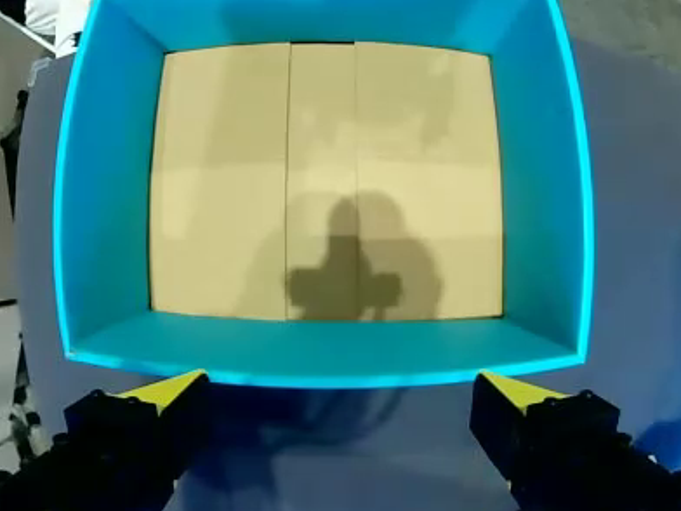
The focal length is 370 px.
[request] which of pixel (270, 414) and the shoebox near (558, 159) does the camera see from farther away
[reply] Pixel (270, 414)
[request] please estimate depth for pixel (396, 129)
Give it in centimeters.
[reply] 33cm
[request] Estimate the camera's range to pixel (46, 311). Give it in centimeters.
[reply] 35cm
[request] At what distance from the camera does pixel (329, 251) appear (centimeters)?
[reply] 34cm
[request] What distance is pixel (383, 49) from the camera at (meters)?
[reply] 0.33m
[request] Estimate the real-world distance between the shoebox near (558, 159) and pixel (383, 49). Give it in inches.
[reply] 8in
